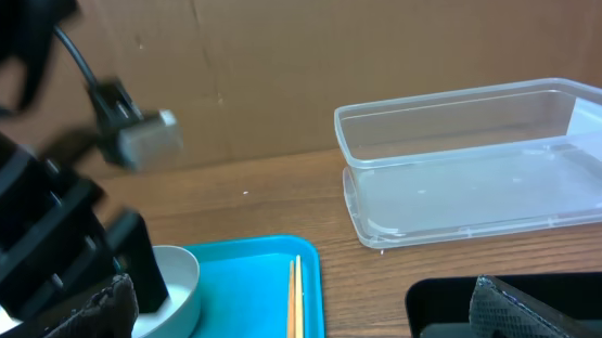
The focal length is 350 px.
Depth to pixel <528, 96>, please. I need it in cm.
It's about 47.0cm away.

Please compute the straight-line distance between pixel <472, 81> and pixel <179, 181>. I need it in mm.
Close to 521mm.

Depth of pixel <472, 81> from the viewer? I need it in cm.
Depth: 57.7cm.

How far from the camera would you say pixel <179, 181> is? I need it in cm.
Close to 60.8cm.

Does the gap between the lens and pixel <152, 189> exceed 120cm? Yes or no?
no

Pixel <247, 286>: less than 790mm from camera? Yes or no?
yes

